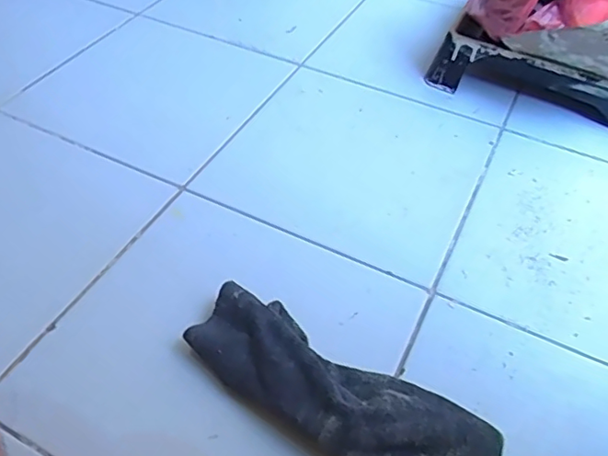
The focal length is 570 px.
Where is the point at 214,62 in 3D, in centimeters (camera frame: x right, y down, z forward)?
(-14.3, -26.6, 90.2)

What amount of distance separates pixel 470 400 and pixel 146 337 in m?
0.293

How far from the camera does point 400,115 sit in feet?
2.522

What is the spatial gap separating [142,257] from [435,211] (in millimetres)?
329

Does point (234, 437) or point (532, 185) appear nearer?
point (234, 437)

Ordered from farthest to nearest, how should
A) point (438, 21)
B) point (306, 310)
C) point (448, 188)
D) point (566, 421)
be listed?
1. point (438, 21)
2. point (448, 188)
3. point (306, 310)
4. point (566, 421)

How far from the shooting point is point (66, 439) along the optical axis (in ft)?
1.494

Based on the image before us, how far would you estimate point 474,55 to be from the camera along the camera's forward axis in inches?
30.05

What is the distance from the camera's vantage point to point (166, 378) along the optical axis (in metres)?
0.499

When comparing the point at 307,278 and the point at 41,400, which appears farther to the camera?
the point at 307,278

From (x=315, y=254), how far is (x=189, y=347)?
0.540ft

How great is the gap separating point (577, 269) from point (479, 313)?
0.126 metres

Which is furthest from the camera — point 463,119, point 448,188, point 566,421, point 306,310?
point 463,119

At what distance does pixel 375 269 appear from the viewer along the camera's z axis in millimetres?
582

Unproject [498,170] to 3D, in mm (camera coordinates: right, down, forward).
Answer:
(238, -71, 701)

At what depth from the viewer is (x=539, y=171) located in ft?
2.251

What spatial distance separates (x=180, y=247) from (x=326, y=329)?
0.176 meters

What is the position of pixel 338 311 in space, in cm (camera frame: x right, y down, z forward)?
(3.3, 8.0, 55.2)

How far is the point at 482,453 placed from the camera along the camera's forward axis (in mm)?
453

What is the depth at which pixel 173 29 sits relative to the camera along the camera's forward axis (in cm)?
91.8

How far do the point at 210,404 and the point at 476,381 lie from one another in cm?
23.3

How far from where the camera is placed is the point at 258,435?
46.4 cm

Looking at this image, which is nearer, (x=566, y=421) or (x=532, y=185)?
(x=566, y=421)
